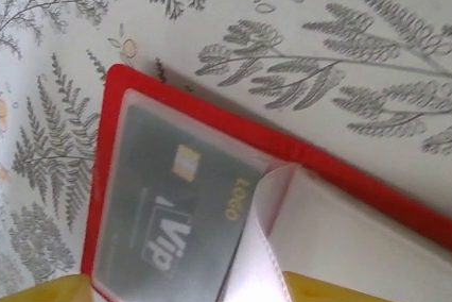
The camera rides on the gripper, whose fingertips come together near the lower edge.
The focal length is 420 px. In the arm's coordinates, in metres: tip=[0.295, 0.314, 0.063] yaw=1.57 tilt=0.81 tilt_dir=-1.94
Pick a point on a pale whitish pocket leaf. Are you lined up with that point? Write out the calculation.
Pale whitish pocket leaf: pixel (256, 296)
Spot straight below the gripper: (273, 237)
Error right in the picture ≈ -0.006 m
Error up in the picture ≈ -0.020 m
Picture right, in the arm's axes = (cos(yaw), sin(yaw)) = (cos(1.57), sin(1.57)) = (0.001, 1.000)
Picture up, in the arm's axes = (-sin(yaw), cos(yaw)) = (-1.000, 0.001)
Move = error right × picture right + error up × picture up = -0.006 × (0.001, 1.000) + (-0.020) × (-1.000, 0.001) = (0.020, -0.006) m
Goal = tip + move = (0.295, 0.314) + (0.020, -0.006) = (0.315, 0.308) m
Length of the move = √(0.020² + (-0.006)²) = 0.021 m
Lined up (within 0.02 m)? 0.021 ≥ 0.02, so no
